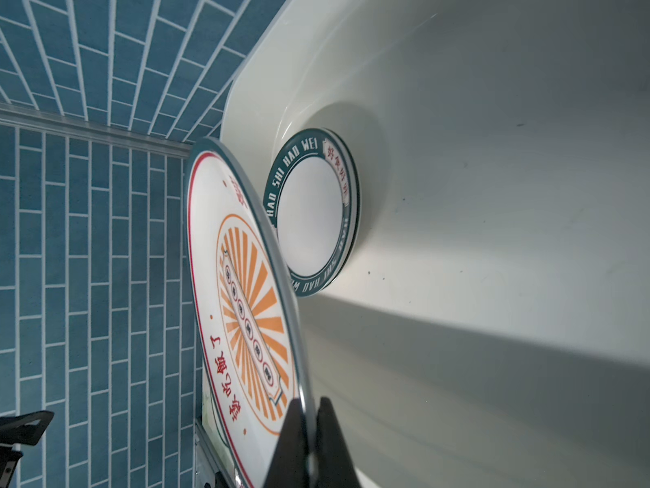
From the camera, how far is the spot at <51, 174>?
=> Roughly 22.0 in.
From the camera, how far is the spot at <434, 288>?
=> Roughly 8.9 in.
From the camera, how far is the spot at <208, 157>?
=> Roughly 5.3 in.
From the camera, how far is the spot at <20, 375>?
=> Roughly 20.6 in.
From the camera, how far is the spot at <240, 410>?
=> Roughly 6.7 in.
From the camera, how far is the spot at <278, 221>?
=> Roughly 14.7 in.
